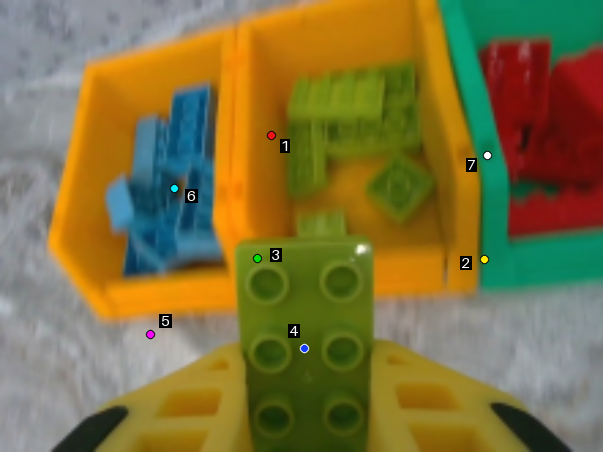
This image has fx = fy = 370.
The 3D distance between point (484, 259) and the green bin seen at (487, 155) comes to 51 mm.
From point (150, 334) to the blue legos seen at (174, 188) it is 110 mm.
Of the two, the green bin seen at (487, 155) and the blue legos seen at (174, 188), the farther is the blue legos.
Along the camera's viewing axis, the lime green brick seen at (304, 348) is 81 mm out.
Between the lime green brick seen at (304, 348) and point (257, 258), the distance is 23 mm.
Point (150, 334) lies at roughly 271 mm from the camera.
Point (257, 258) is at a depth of 78 mm.
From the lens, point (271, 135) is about 242 mm away.
